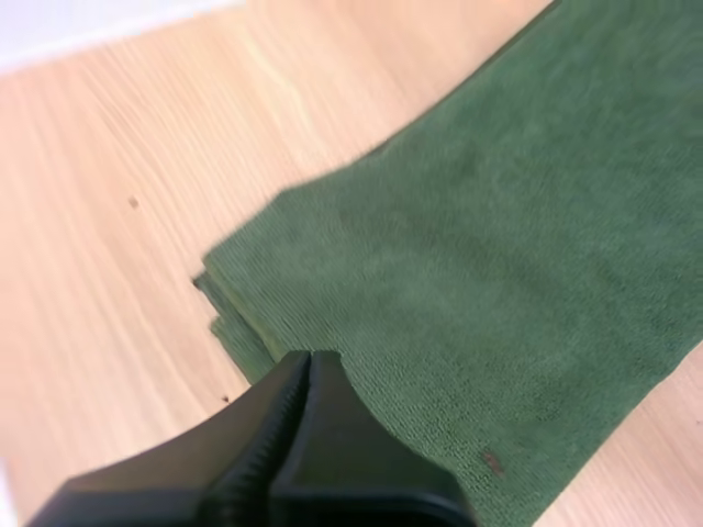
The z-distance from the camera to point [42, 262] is 20.2 centimetres.
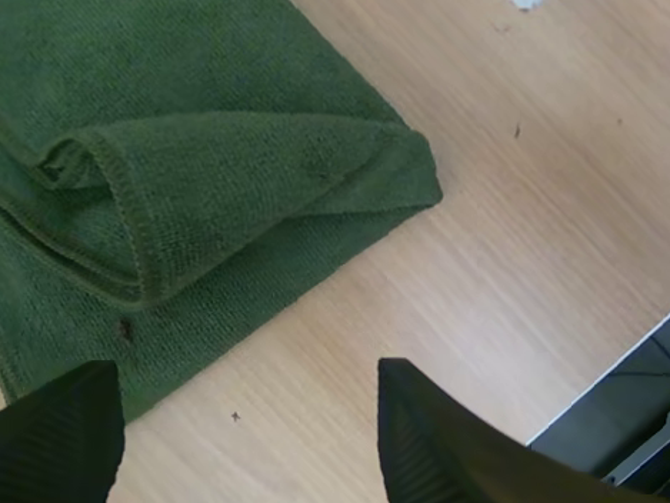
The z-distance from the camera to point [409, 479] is 9.2 centimetres.
